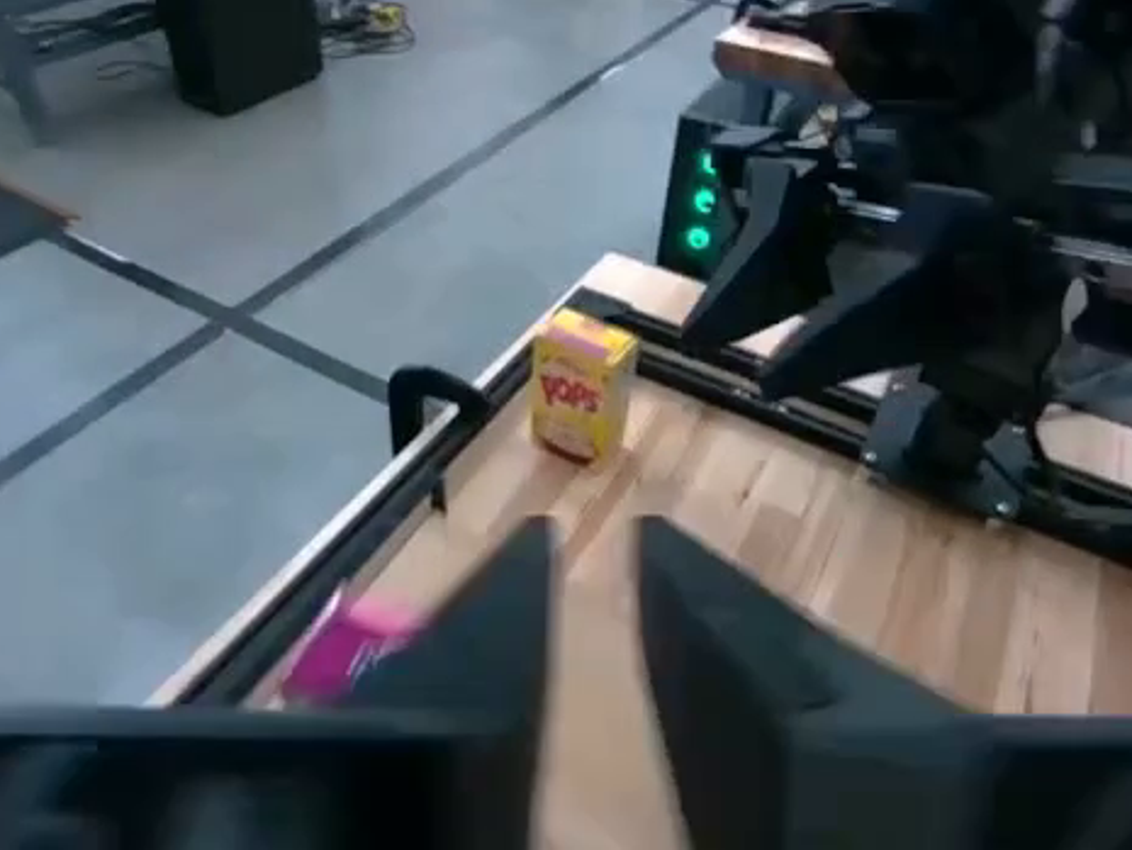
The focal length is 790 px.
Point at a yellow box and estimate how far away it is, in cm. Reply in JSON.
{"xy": [583, 388], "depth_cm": 63.7}
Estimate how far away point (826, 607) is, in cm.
59.5
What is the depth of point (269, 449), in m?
1.933
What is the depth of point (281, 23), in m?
3.367
